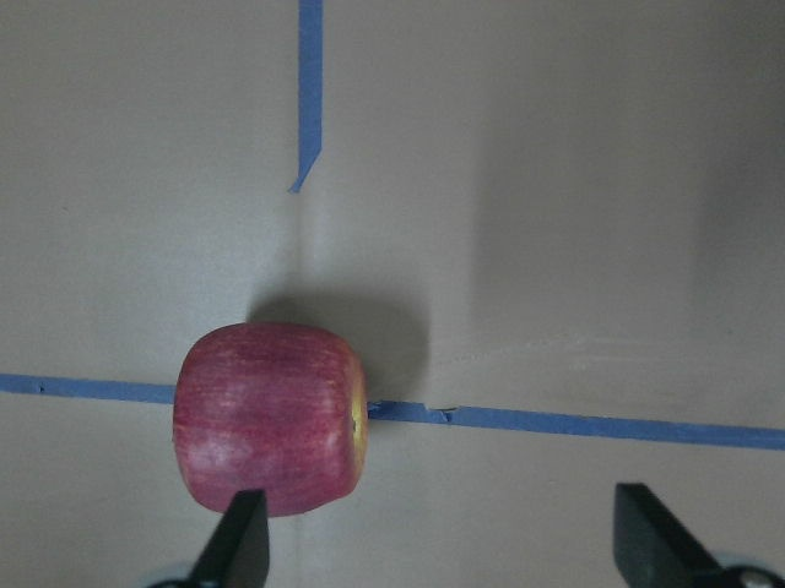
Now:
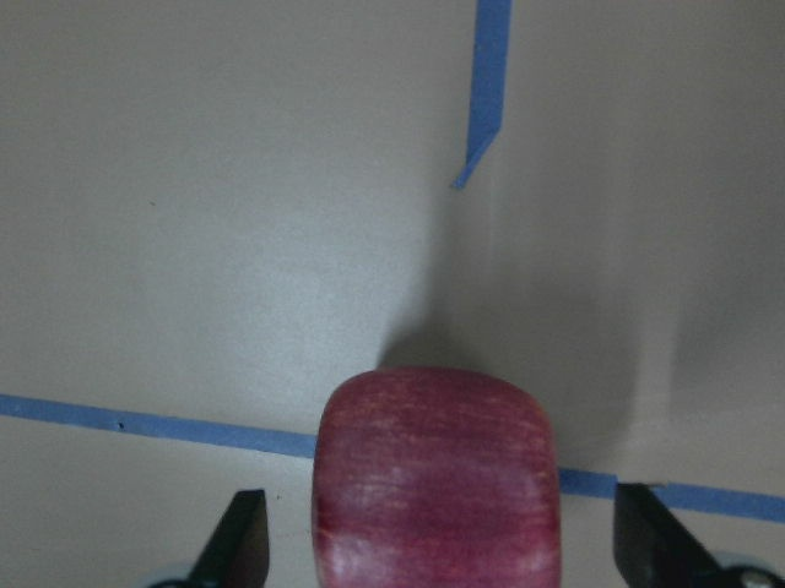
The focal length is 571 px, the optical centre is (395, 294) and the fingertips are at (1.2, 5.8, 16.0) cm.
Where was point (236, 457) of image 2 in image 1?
[137, 409]
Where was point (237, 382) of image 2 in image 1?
[135, 348]
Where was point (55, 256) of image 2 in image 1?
out of view
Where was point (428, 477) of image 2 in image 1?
[251, 386]
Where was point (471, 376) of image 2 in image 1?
[301, 326]
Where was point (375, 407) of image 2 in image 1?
[221, 344]
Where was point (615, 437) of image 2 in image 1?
[419, 374]
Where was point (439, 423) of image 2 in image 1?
[264, 351]
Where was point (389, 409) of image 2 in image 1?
[231, 345]
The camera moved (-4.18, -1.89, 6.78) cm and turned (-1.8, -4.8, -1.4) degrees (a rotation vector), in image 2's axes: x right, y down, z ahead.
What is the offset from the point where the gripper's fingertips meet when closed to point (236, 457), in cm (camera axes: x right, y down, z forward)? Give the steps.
Match in image 1: (137, 409)
Lens distortion: small
With the camera's turn undone = (137, 409) rotated by (1.8, 4.8, 1.4) degrees = (191, 381)
Shift in y = 381 - 457 = -76 px
Pixels from centre = 381 - 294 = 87 px
Depth = (focal length * move down - pixels from centre * move ahead) / shift = (571 * (-1.89) - 87 * 6.78) / (-76) = (-1079.19 - 589.86) / (-76) = -1669.05 / (-76) = 22.0 cm
Right of the camera = (x - centre x) * depth / focal length = (236 - 395) * 22.0 / 571 = -6.1 cm
Down from the camera = (y - centre y) * depth / focal length = (457 - 294) * 22.0 / 571 = 6.3 cm
Offset = (right, down, depth) - fingertips = (-6.1, 6.3, 22.0) - (1.2, 5.8, 16.0) = (-7.3, 0.5, 6.0) cm
Between the fingers? no
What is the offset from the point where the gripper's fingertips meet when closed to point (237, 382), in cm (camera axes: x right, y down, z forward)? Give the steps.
Match in image 1: (135, 348)
Lens distortion: small
With the camera's turn undone = (135, 348) rotated by (1.8, 4.8, 1.4) degrees = (190, 323)
Shift in y = 323 - 382 = -59 px
Pixels from centre = 323 - 294 = 29 px
Depth = (focal length * move down - pixels from centre * move ahead) / shift = (571 * (-1.89) - 29 * 6.78) / (-59) = (-1079.19 - 196.62) / (-59) = -1275.81 / (-59) = 21.6 cm
Right of the camera = (x - centre x) * depth / focal length = (237 - 395) * 21.6 / 571 = -6.0 cm
Down from the camera = (y - centre y) * depth / focal length = (382 - 294) * 21.6 / 571 = 3.3 cm
Offset = (right, down, depth) - fingertips = (-6.0, 3.3, 21.6) - (1.2, 5.8, 16.0) = (-7.2, -2.5, 5.6) cm
Between the fingers? no
